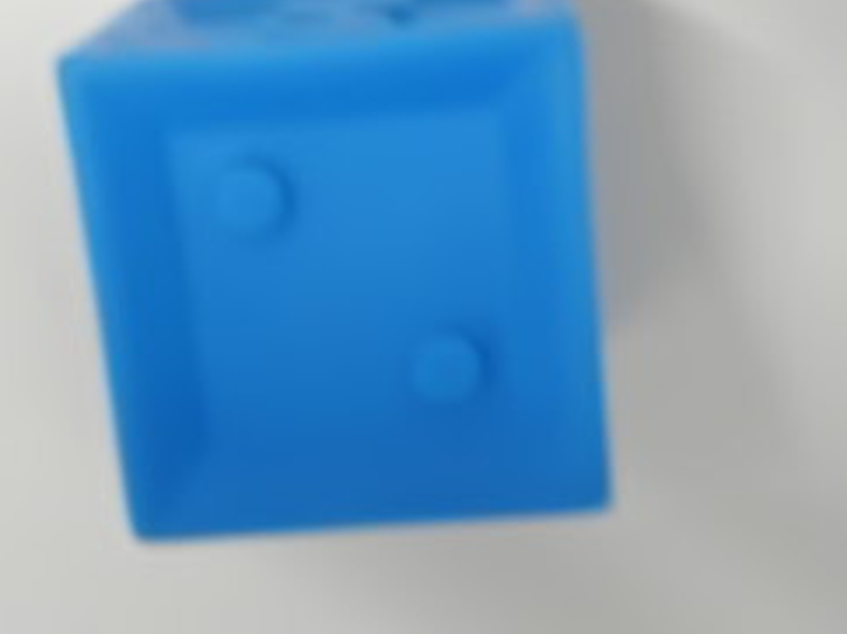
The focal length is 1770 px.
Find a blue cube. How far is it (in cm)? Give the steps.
Location: (330, 176)
Endpoints: (92, 271), (591, 235)
Size in pixels = √((591 − 92)² + (271 − 235)²) = 500 px
True size ≈ 5.4 cm
Depth = focal length × true size / size in pixels = 1770 × 5.4 / 500 = 19.1 cm
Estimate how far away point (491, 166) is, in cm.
18.7
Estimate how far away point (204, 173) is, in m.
0.188
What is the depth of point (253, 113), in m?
0.186
